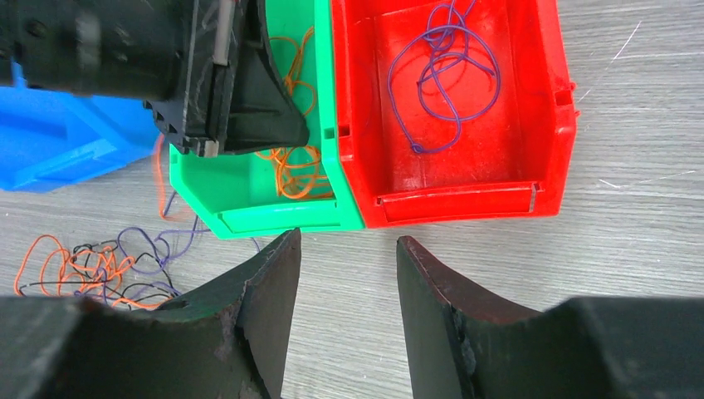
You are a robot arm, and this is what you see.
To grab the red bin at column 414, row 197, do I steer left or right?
I'm going with right.
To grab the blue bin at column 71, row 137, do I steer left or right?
I'm going with left.
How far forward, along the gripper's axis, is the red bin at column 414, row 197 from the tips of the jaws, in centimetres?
6.2 cm ahead.
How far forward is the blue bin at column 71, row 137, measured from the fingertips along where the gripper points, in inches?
Approx. 8.3 in.
